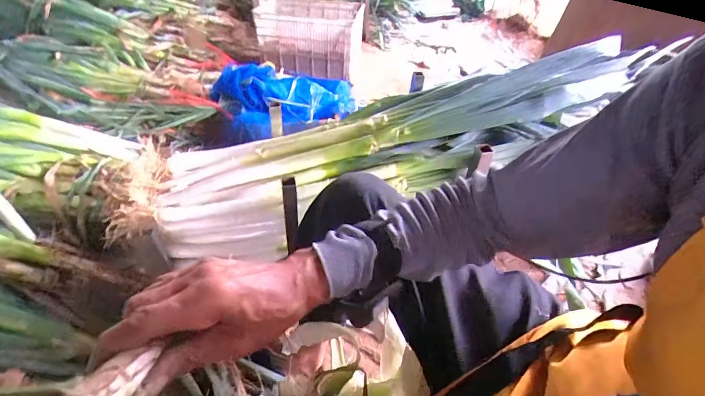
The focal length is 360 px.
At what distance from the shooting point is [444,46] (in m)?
2.552

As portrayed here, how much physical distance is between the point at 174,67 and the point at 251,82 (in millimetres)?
731

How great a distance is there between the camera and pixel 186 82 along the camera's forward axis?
1.330 m

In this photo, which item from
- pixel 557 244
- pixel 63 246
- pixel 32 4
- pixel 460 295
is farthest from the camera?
pixel 32 4

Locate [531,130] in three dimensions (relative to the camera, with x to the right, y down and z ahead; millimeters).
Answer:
(345, -130, 691)

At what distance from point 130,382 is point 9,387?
1.914 ft

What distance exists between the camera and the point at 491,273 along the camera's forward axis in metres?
0.504

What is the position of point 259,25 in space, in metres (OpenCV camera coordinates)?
(-0.498, -0.928, 1.924)

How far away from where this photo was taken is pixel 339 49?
6.802 feet

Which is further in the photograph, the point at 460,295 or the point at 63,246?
the point at 63,246

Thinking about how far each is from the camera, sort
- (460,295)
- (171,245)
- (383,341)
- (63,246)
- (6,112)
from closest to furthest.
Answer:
1. (460,295)
2. (383,341)
3. (171,245)
4. (63,246)
5. (6,112)

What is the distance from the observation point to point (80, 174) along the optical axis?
36.45 inches

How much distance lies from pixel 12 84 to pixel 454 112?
1.396m

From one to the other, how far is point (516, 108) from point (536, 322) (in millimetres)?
390

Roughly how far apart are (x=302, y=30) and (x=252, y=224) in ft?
5.046

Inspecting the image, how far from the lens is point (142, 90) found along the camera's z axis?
4.087ft

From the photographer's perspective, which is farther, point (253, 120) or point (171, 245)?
point (253, 120)

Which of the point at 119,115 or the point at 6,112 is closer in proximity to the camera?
the point at 6,112

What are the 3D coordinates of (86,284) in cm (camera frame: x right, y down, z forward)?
(-53.9, 17.4, 72.6)

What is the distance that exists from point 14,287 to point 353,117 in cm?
75.8

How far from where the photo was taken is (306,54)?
207.4 centimetres

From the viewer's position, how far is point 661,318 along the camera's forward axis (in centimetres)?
25.8

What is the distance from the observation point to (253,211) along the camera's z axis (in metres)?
0.662
